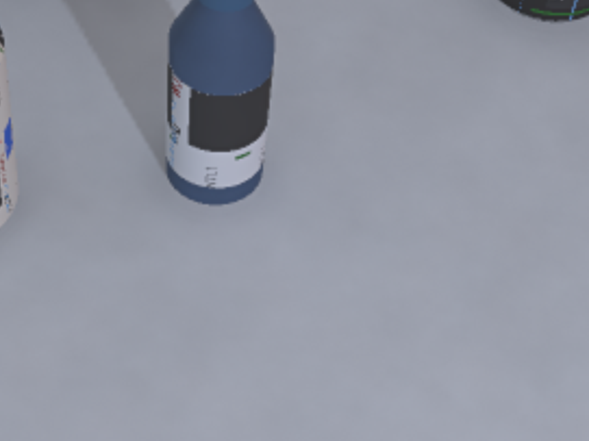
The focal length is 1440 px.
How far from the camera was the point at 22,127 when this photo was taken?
836 millimetres

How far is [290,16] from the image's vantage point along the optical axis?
3.004 feet

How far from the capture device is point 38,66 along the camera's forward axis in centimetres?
86.8

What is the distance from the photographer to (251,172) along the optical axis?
2.634 feet

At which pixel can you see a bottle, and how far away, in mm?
(218, 85), 738 mm

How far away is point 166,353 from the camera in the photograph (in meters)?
0.74

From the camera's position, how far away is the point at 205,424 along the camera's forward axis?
0.72m
